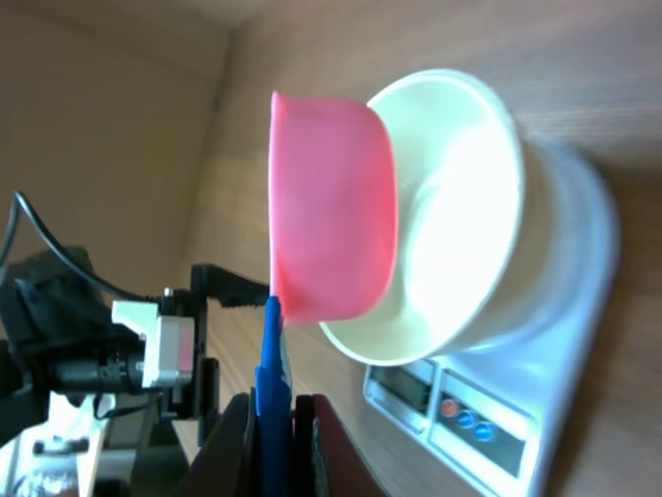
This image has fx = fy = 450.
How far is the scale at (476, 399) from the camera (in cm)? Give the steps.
Physical size: about 18.7 cm
Opposite edges: (437, 456), (613, 211)
Size in the image = sqrt((613 - 437)^2 + (456 - 211)^2) = 302 px
Depth = focal length * physical size / size in the image = 450 * 18.7 / 302 = 27.9 cm
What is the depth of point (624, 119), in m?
0.253
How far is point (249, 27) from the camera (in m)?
0.858
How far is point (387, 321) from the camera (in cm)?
31.0
